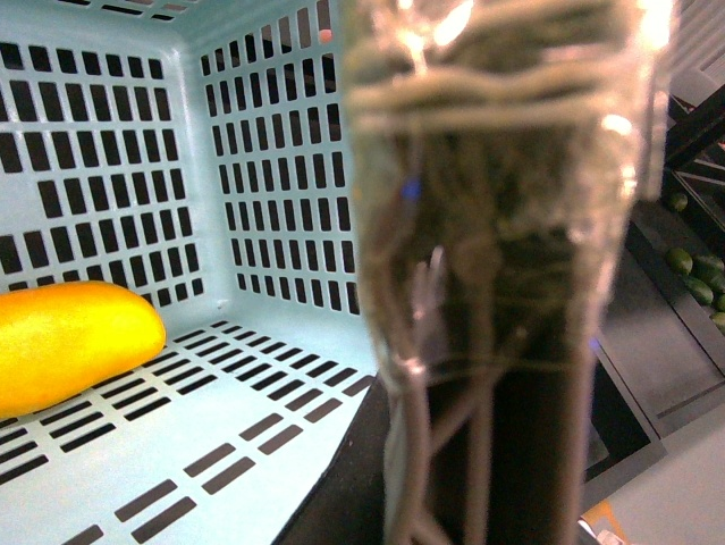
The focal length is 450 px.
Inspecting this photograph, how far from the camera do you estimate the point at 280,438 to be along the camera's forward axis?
0.745 feet

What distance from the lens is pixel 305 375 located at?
27.9cm

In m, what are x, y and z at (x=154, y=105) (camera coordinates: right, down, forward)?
(-0.141, -0.113, 0.306)

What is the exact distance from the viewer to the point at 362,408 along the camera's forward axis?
79 millimetres

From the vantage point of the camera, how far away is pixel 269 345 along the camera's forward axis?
31.3 cm

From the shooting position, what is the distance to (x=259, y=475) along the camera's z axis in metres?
0.206

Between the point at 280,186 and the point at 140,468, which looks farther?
the point at 280,186

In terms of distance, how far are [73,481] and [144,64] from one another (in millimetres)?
251

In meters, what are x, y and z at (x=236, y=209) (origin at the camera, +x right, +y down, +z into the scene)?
(-0.092, -0.046, 0.333)

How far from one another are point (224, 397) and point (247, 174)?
0.499 ft

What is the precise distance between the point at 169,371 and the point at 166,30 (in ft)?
0.727

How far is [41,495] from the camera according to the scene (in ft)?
0.649

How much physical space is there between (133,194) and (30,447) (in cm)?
16.3

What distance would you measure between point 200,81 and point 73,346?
193mm

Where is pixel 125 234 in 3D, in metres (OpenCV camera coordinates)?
(-0.161, -0.026, 0.306)

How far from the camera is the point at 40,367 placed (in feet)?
0.753

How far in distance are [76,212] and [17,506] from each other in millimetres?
167

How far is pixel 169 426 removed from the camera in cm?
23.5

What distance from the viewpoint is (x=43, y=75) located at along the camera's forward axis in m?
0.257

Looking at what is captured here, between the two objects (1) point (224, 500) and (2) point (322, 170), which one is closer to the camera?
(1) point (224, 500)

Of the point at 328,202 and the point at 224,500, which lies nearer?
the point at 224,500
